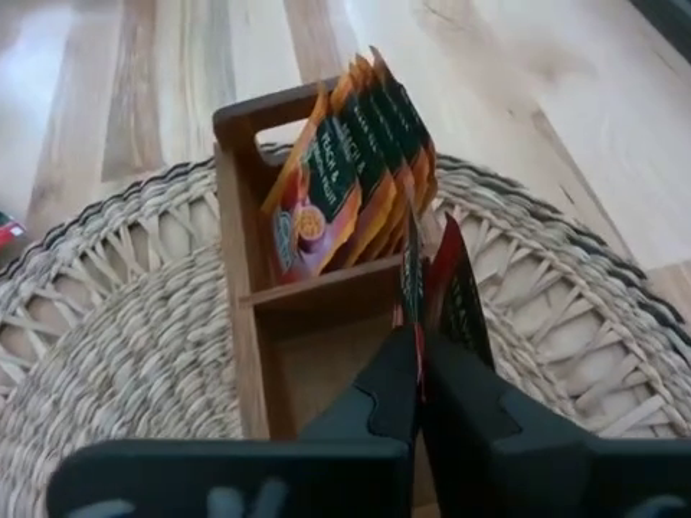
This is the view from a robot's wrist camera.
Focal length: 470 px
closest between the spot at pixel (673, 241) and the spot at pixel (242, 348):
spot at pixel (242, 348)
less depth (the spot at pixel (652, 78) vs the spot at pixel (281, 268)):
spot at pixel (281, 268)
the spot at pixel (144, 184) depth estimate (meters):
0.276
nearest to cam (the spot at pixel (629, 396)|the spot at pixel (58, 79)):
spot at pixel (629, 396)
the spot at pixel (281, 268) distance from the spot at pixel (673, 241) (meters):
0.178
